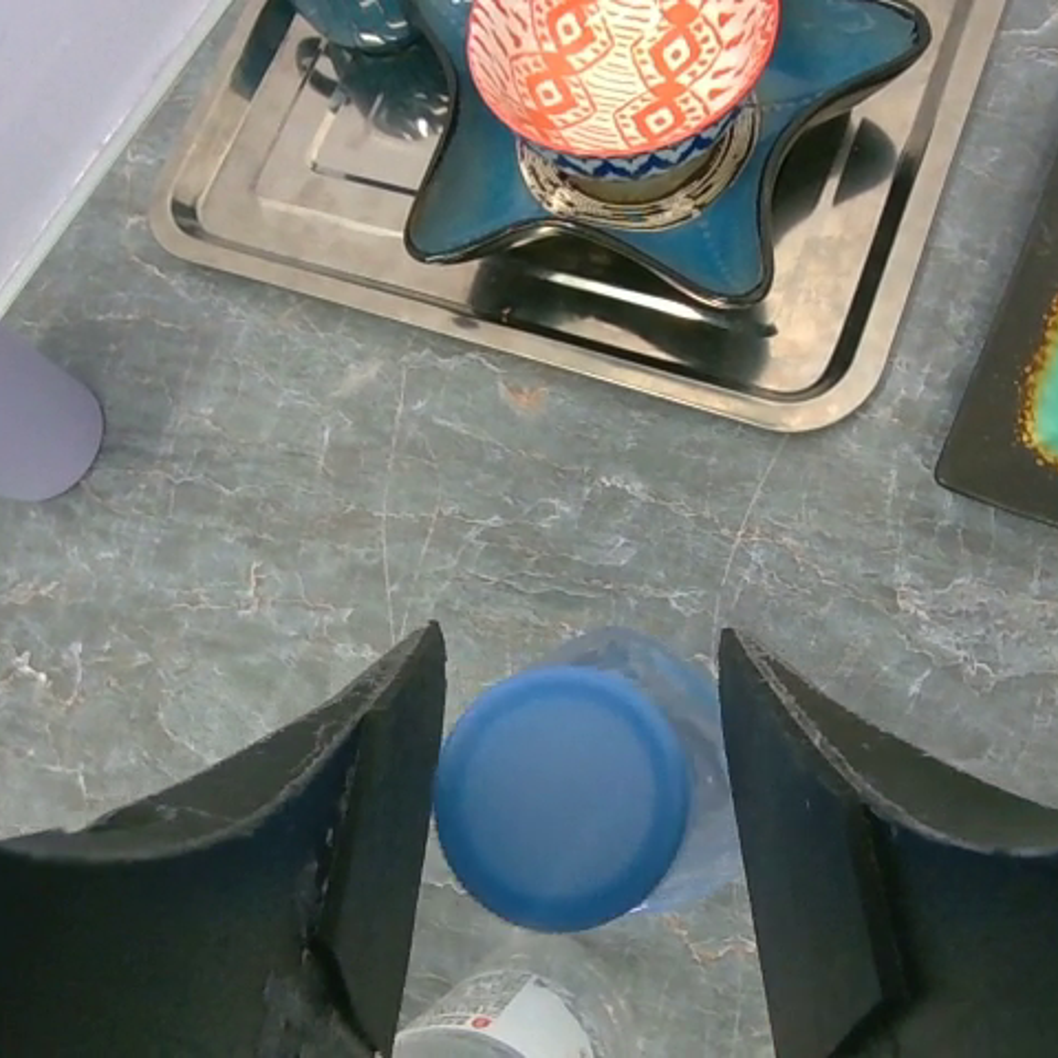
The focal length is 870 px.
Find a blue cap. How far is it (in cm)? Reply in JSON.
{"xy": [565, 770], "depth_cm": 11.0}
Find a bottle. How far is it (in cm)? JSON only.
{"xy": [541, 1001], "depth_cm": 23.8}
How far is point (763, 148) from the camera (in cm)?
33.4
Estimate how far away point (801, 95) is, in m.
0.337
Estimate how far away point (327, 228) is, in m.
0.399
